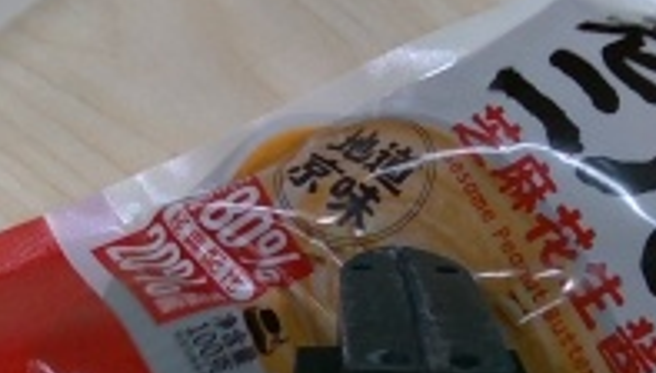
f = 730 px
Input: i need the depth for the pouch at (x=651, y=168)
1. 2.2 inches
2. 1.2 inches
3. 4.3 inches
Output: 3. 4.3 inches
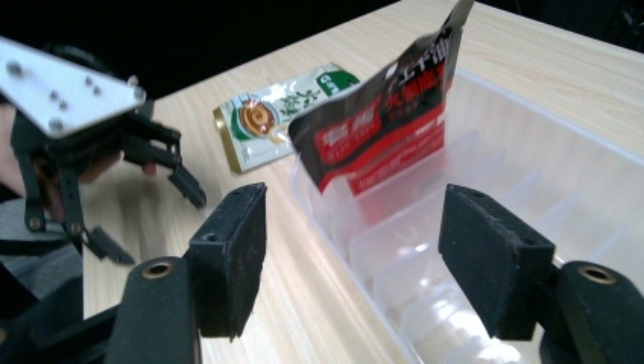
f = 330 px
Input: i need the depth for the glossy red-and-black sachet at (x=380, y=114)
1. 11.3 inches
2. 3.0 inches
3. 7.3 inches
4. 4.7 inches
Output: 3. 7.3 inches
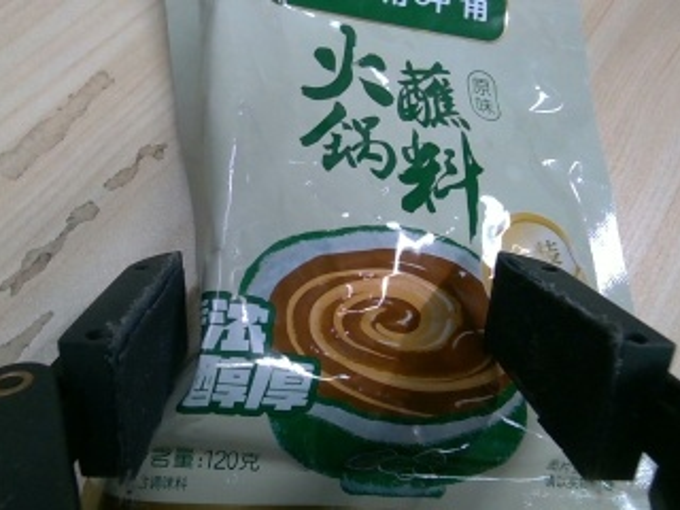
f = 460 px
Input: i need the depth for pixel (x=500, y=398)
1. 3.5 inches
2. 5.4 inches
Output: 1. 3.5 inches
